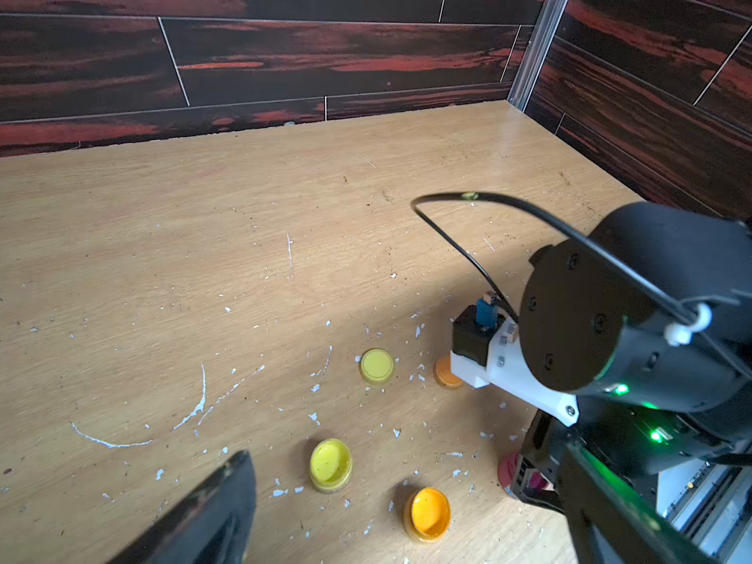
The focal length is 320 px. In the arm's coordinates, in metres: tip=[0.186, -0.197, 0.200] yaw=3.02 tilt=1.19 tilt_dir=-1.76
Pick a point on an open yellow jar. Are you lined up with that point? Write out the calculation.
Open yellow jar: at (330, 464)
Where the gripper would land, going straight down: (362, 534)
Offset right in the image ≈ -0.029 m
Offset up in the image ≈ 0.040 m
Image right, in the arm's axes = (cos(yaw), sin(yaw)) = (cos(3.02), sin(3.02)) = (-0.993, 0.121)
Image up, in the arm's axes = (-sin(yaw), cos(yaw)) = (-0.121, -0.993)
Move = offset right · image right + offset up · image up = -0.029 · (-0.993, 0.121) + 0.040 · (-0.121, -0.993) = (0.024, -0.043) m
New position = tip + move = (0.186, -0.197) + (0.024, -0.043) = (0.210, -0.240) m
Distance to move = √(0.024² + (-0.043)²) = 0.049 m
Lined up (within 0.02 m)? 0.049 ≥ 0.02, so no
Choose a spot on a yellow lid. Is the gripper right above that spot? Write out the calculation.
Yellow lid: at (377, 365)
Where the gripper would land, going straight down: (362, 534)
Offset right in the image ≈ 0.005 m
Offset up in the image ≈ 0.127 m
Image right, in the arm's axes = (cos(yaw), sin(yaw)) = (cos(3.02), sin(3.02)) = (-0.993, 0.121)
Image up, in the arm's axes = (-sin(yaw), cos(yaw)) = (-0.121, -0.993)
Move = offset right · image right + offset up · image up = 0.005 · (-0.993, 0.121) + 0.127 · (-0.121, -0.993) = (-0.020, -0.126) m
New position = tip + move = (0.186, -0.197) + (-0.020, -0.126) = (0.166, -0.323) m
Distance to move = √((-0.020)² + (-0.126)²) = 0.128 m
Lined up (within 0.02 m)? 0.128 ≥ 0.02, so no
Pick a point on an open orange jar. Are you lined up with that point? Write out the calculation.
Open orange jar: at (426, 513)
Where the gripper would land, going straight down: (362, 534)
Offset right in the image ≈ 0.046 m
Offset up in the image ≈ 0.011 m
Image right, in the arm's axes = (cos(yaw), sin(yaw)) = (cos(3.02), sin(3.02)) = (-0.993, 0.121)
Image up, in the arm's axes = (-sin(yaw), cos(yaw)) = (-0.121, -0.993)
Move = offset right · image right + offset up · image up = 0.046 · (-0.993, 0.121) + 0.011 · (-0.121, -0.993) = (-0.047, -0.005) m
New position = tip + move = (0.186, -0.197) + (-0.047, -0.005) = (0.139, -0.202) m
Distance to move = √((-0.047)² + (-0.005)²) = 0.047 m
Lined up (within 0.02 m)? 0.047 ≥ 0.02, so no
